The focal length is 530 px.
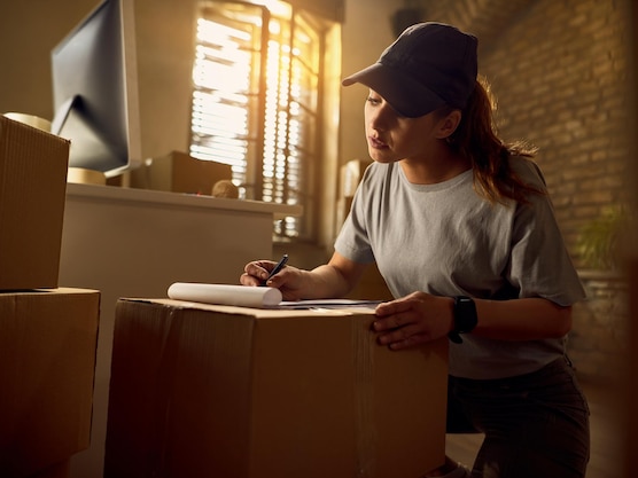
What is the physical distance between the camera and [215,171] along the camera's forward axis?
5.17 ft

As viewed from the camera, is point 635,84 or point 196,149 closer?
point 635,84

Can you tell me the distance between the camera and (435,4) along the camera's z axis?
4.03 meters

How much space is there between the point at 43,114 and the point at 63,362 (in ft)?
6.17

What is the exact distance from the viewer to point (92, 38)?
1.46 meters

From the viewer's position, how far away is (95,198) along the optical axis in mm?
1091

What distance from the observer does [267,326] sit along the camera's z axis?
1.71 ft

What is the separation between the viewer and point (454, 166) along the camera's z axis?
3.46ft

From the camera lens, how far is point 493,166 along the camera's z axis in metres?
0.97

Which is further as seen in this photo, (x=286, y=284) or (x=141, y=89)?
(x=141, y=89)

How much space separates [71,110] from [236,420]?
132 centimetres

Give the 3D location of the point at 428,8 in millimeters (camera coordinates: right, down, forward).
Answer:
(826, -1739, 3973)

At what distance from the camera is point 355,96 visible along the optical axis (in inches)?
138

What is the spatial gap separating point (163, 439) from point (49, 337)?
0.26 meters

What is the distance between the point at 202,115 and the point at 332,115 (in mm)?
927

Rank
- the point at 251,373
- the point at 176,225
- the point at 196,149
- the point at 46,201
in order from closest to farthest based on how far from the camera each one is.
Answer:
the point at 251,373, the point at 46,201, the point at 176,225, the point at 196,149

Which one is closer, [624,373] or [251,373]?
[251,373]

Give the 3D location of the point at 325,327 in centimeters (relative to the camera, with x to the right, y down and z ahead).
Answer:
(1, 10, 58)

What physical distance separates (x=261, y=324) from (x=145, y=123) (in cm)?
235

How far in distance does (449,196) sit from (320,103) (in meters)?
2.59

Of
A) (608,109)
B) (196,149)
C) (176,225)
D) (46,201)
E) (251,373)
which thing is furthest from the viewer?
(608,109)

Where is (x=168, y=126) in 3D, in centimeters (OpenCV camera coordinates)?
(-77, -57, 268)

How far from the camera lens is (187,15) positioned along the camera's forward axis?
278 centimetres
